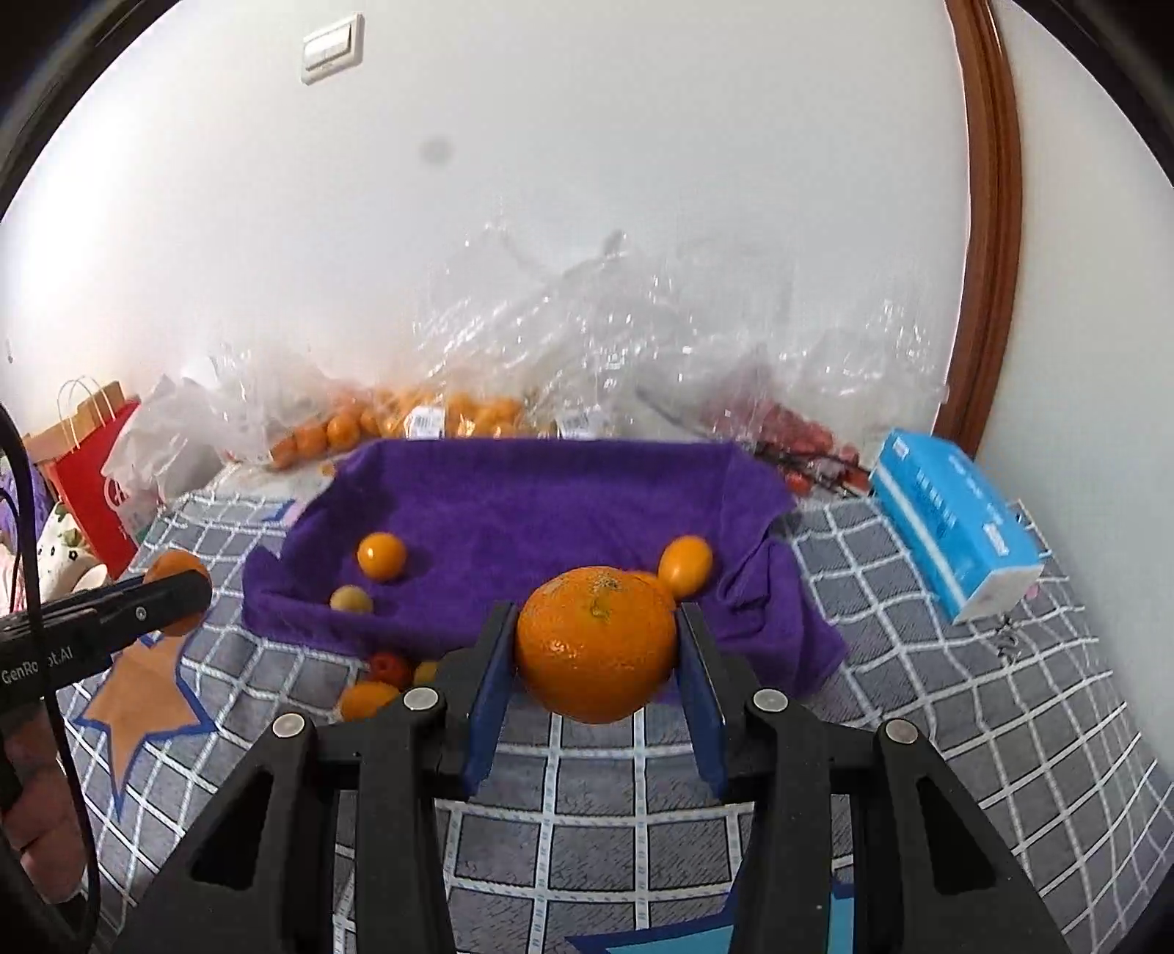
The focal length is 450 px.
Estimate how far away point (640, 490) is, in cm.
36.8
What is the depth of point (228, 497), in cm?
37.3
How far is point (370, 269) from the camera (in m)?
0.438
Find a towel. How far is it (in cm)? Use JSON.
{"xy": [491, 518], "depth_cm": 34.3}
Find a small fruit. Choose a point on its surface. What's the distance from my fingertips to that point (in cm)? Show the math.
Where the fingertips would meet: pixel (599, 623), depth ≈ 12.9 cm
Small fruit: pixel (687, 561), depth ≈ 26.7 cm
Ahead = object depth - fingertip depth = 26.7 - 12.9 = 13.8 cm
Right of the fingertips ≈ 5.4 cm
Down from the fingertips ≈ 0.1 cm
Total distance = √(ahead² + right² + down²) = √(13.8² + 5.4² + 0.1²) = 14.8 cm
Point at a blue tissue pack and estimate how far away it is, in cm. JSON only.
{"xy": [972, 551], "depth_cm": 21.6}
